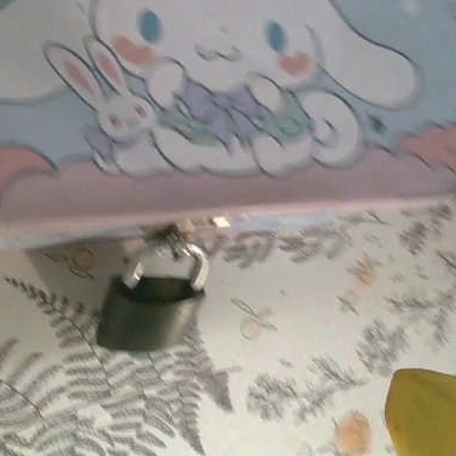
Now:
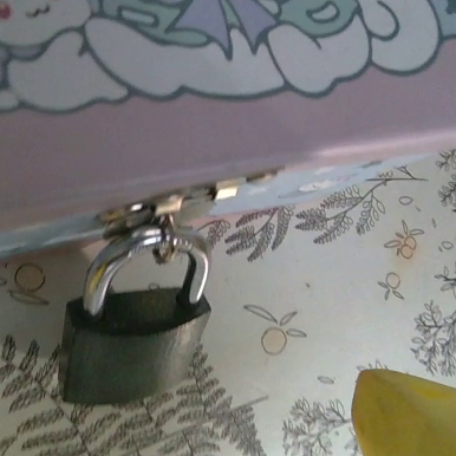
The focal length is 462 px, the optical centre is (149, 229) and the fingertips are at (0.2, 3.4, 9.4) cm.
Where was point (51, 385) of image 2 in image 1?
[89, 334]
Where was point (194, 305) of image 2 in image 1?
[195, 292]
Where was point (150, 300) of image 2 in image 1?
[166, 284]
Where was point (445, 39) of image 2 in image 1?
[367, 150]
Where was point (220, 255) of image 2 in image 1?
[219, 261]
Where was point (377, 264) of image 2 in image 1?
[339, 284]
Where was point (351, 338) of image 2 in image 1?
[310, 336]
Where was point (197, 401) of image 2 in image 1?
[189, 362]
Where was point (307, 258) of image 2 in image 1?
[285, 272]
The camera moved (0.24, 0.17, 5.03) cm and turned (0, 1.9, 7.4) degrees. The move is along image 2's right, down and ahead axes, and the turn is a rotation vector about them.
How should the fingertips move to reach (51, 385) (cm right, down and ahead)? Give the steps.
Match in image 1: (89, 334)
Lens distortion: small
With the camera's turn undone = (89, 334) rotated by (0, -1.9, -7.4) degrees = (88, 342)
Parallax in y = 342 - 385 = -43 px
Pixels from centre = 342 - 229 = 113 px
Depth = (focal length * move down - pixels from centre * move ahead) / parallax = (462 * 0.17 - 113 * 5.03) / (-43) = (78.54 - 568.39) / (-43) = -489.85 / (-43) = 11.4 cm
Right of the camera = (x - centre x) * depth / focal length = (51 - 149) * 11.4 / 462 = -2.4 cm
Down from the camera = (y - centre y) * depth / focal length = (385 - 229) * 11.4 / 462 = 3.8 cm
Offset = (right, down, depth) - fingertips = (-2.4, 3.8, 11.4) - (0.2, 3.4, 9.4) = (-2.6, 0.4, 2.0) cm
Would closing now pinch that exact spot? no
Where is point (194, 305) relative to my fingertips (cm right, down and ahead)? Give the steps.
Match in image 1: (195, 292)
Lens distortion: small
With the camera's turn undone = (195, 292) rotated by (0, -1.9, -7.4) degrees = (187, 286)
Parallax in y = 286 - 305 = -19 px
Pixels from centre = 286 - 229 = 57 px
Depth = (focal length * move down - pixels from centre * move ahead) / parallax = (462 * 0.17 - 57 * 5.03) / (-19) = (78.54 - 286.71) / (-19) = -208.17 / (-19) = 11.0 cm
Right of the camera = (x - centre x) * depth / focal length = (194 - 149) * 11.0 / 462 = 1.1 cm
Down from the camera = (y - centre y) * depth / focal length = (305 - 229) * 11.0 / 462 = 1.8 cm
Offset = (right, down, depth) - fingertips = (1.1, 1.8, 11.0) - (0.2, 3.4, 9.4) = (0.9, -1.6, 1.6) cm
Would closing now pinch that exact spot? no
